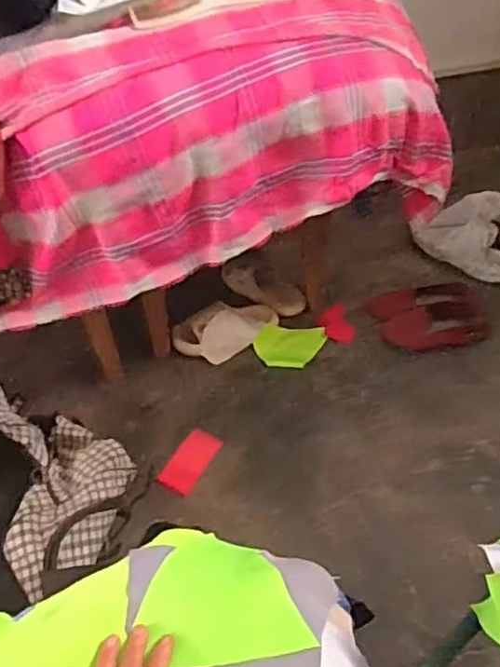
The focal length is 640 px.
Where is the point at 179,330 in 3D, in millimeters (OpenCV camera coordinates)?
(-150, -7, 1389)

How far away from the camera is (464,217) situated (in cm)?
157.9

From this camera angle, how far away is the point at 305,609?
647 mm

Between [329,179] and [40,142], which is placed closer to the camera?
[40,142]

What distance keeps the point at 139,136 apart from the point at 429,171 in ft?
1.85

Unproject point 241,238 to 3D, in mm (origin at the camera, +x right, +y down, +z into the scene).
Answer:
(-13, -158, 1078)

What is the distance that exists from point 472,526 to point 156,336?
726 millimetres

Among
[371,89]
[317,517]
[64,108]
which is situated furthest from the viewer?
[317,517]

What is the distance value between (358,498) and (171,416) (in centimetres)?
39.2

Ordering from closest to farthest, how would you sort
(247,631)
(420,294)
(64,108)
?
1. (247,631)
2. (64,108)
3. (420,294)

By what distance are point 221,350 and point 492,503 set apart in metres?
0.62

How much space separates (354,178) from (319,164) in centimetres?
6.5

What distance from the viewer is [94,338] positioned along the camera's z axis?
129.0cm

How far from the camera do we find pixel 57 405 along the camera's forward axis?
124.2 cm

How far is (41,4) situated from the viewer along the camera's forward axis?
934 mm

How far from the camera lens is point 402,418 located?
120.5cm

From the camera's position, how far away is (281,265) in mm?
1487

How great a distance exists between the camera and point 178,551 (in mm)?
675

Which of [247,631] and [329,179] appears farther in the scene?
[329,179]

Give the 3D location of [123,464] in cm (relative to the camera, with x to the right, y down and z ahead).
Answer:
(-22.0, 22.9, 113.5)

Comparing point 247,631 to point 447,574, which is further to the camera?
point 447,574

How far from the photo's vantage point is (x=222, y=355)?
1375 mm

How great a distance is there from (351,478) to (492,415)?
1.071ft
